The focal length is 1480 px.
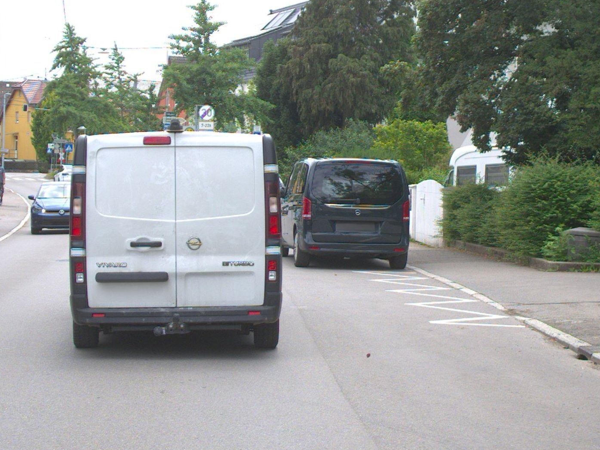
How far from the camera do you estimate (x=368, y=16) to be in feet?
199

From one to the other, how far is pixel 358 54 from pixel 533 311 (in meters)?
43.1

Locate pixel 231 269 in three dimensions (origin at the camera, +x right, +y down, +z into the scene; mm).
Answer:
(-566, 363, 12178)

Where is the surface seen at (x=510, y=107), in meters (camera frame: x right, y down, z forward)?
(4.11, -2.29, 28.91)

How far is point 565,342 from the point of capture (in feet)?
49.3

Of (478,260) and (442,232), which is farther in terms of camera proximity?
(442,232)

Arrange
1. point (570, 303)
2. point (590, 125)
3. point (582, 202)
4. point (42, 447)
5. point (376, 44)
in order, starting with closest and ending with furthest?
point (42, 447), point (570, 303), point (582, 202), point (590, 125), point (376, 44)

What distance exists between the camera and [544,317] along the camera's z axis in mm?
17406

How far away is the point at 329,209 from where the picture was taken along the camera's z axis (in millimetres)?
24029

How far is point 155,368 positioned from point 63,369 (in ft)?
2.42

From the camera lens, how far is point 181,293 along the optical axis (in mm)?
12150

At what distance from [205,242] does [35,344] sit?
2357 mm

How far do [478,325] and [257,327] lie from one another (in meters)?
4.67

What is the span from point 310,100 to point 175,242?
48.1 metres

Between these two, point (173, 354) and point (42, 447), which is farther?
point (173, 354)

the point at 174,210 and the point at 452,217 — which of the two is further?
the point at 452,217

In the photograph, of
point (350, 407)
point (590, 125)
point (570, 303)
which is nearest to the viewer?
point (350, 407)

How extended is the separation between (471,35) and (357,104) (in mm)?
31220

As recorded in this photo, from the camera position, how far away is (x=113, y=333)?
12.7 m

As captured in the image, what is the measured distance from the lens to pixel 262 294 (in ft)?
40.1

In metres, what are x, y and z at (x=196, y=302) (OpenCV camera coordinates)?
(-0.86, 0.64, 12.20)

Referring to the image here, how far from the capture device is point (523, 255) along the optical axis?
25064 millimetres

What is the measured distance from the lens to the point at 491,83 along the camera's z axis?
2880cm
